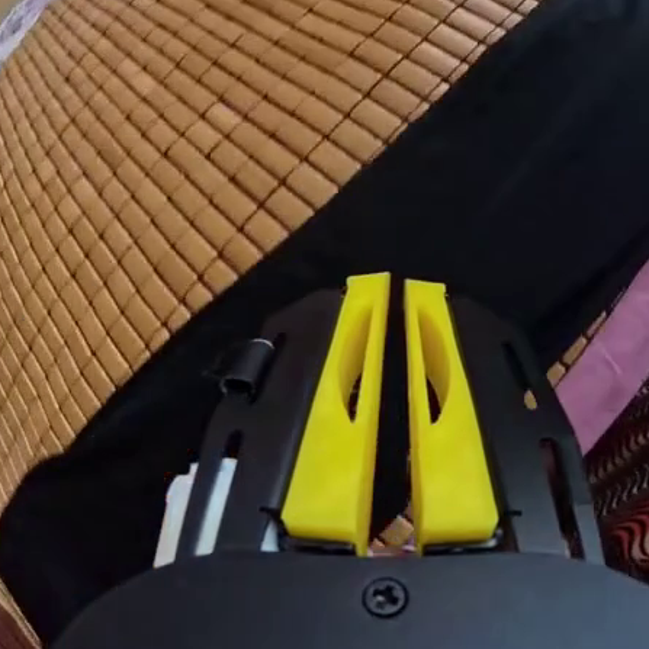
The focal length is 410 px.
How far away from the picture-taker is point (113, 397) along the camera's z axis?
32.0 centimetres

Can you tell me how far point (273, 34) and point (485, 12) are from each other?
0.192 m

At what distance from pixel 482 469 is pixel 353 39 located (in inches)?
13.51

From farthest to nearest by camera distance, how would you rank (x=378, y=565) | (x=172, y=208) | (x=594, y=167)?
(x=172, y=208) > (x=594, y=167) > (x=378, y=565)

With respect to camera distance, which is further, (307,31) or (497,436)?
(307,31)

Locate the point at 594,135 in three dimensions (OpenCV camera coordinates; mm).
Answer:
(188, -132, 226)

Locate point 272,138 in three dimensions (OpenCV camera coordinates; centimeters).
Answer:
(-4.5, -14.4, 30.2)

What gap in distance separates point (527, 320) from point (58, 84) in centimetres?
56.5

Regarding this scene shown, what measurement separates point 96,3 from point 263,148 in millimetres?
403

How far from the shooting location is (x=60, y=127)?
1.255 ft

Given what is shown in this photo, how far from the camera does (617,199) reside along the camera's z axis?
22.0 cm

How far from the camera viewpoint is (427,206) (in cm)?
26.0

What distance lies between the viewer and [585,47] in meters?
0.228

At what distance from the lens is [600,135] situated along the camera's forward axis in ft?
0.737

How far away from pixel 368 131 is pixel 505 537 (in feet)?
0.925

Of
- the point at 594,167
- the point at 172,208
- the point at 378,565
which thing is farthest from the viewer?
the point at 172,208

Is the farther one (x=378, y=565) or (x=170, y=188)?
(x=170, y=188)

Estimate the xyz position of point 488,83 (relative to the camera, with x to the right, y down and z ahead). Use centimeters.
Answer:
(11.7, -17.9, 25.2)

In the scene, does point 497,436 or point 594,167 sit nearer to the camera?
point 497,436

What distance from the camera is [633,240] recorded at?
0.217 metres

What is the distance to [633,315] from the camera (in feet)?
0.727

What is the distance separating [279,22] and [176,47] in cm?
11.4

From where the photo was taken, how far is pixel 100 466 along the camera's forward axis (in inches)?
12.68
